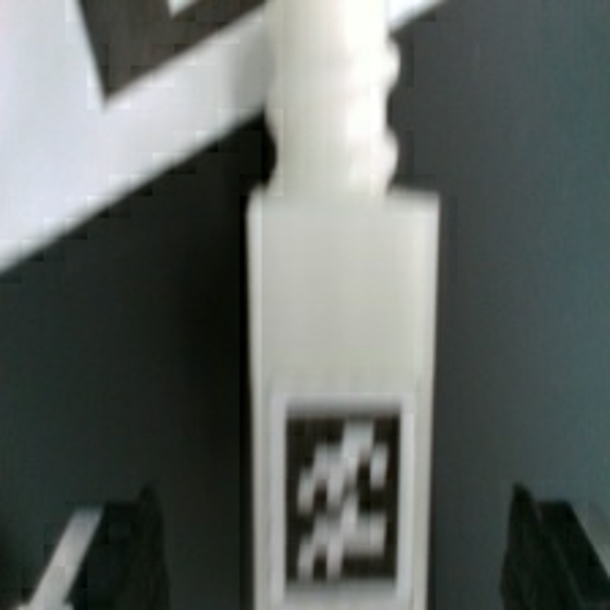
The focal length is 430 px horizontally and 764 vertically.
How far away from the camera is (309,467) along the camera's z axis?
0.241 ft

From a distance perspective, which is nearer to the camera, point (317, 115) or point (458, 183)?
point (317, 115)

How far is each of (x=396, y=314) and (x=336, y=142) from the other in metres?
0.019

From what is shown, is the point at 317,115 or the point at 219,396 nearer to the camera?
the point at 317,115

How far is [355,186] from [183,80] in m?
0.042

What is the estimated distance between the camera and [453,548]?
109mm

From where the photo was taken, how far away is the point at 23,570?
10.1 centimetres

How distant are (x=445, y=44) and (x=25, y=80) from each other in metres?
0.090

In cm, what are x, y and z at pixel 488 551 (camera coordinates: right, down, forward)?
(4.6, 3.6, 11.0)

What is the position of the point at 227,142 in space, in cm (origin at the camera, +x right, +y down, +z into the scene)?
(-1.8, -1.9, 9.4)

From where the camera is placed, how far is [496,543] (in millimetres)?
110

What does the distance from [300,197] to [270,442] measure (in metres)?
0.024

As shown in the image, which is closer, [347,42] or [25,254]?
[347,42]

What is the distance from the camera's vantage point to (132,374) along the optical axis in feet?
0.322

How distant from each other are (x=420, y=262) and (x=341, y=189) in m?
0.015

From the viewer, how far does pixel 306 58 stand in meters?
0.074

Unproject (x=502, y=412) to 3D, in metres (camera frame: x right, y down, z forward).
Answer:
(0.048, 0.016, 0.107)

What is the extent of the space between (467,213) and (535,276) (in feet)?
0.064

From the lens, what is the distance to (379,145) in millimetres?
77

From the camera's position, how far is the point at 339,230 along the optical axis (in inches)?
2.74

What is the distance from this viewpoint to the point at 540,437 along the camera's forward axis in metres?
0.108
